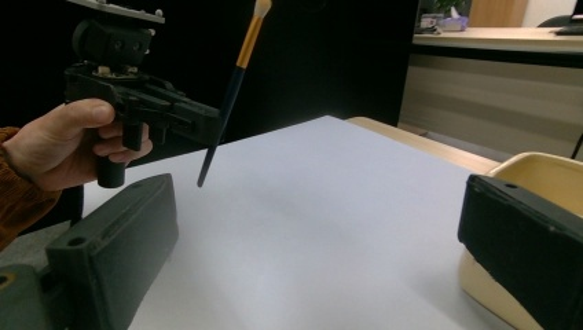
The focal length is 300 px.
Query: Which is the closer of the two, pixel (395, 65) or pixel (224, 190)? Reply in plain English.
Result: Pixel (224, 190) sits closer.
Query: Tell me the distance from the viewpoint to pixel (134, 125). Use cm. Reply in plain English.
Result: It's 23.9 cm away.
Query: Estimate the distance from the camera to pixel (347, 206). Use cm. Reply in plain English.
Result: It's 37.6 cm away.
